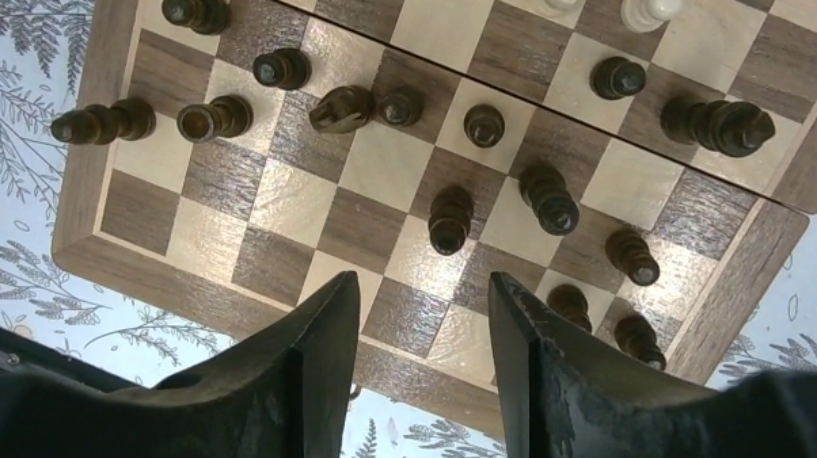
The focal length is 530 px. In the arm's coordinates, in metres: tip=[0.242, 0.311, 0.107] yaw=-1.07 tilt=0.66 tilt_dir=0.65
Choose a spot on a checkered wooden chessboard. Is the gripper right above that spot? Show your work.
Checkered wooden chessboard: pixel (220, 232)
Spot straight below the gripper: (431, 257)
Error right in the image ≈ -0.094 m
Error up in the image ≈ -0.003 m
Image right, in the arm's axes = (cos(yaw), sin(yaw)) = (cos(-1.07), sin(-1.07)) = (0.480, -0.877)
Image up, in the arm's axes = (-sin(yaw), cos(yaw)) = (0.877, 0.480)
Move = error right * image right + error up * image up = -0.094 * (0.480, -0.877) + (-0.003) * (0.877, 0.480) = (-0.048, 0.081) m
New position = tip + move = (0.242, 0.311) + (-0.048, 0.081) = (0.194, 0.392) m
Distance to move = sqrt((-0.048)^2 + 0.081^2) = 0.094 m
Lined up (within 0.02 m)? 0.094 >= 0.02, so no
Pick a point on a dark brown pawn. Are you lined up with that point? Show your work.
Dark brown pawn: pixel (223, 118)
Spot straight below the gripper: (431, 257)
Error right in the image ≈ -0.078 m
Error up in the image ≈ 0.045 m
Image right, in the arm's axes = (cos(yaw), sin(yaw)) = (cos(-1.07), sin(-1.07)) = (0.480, -0.877)
Image up, in the arm's axes = (-sin(yaw), cos(yaw)) = (0.877, 0.480)
Move = error right * image right + error up * image up = -0.078 * (0.480, -0.877) + 0.045 * (0.877, 0.480) = (0.002, 0.090) m
New position = tip + move = (0.242, 0.311) + (0.002, 0.090) = (0.244, 0.401) m
Distance to move = sqrt(0.002^2 + 0.090^2) = 0.090 m
Lined up (within 0.02 m)? 0.090 >= 0.02, so no
